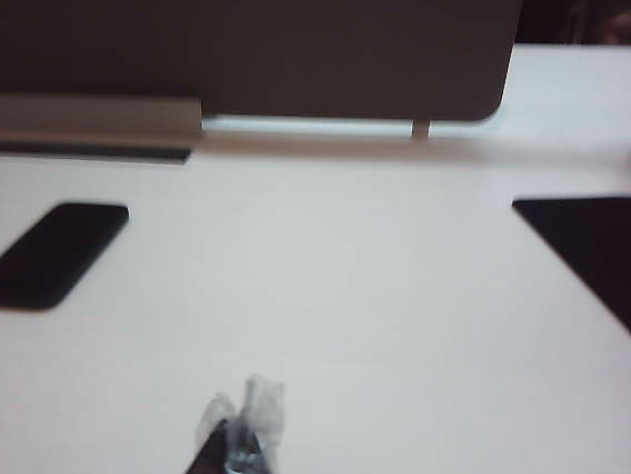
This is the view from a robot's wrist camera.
- Advance the TCP 0.8 m along its approach direction: would it remain short of the black phone near (47, 254)? Answer yes or no.
- no
- Please say whether the black phone near (47, 254) lies to the right of the robot's hand. Answer yes or no.
- no
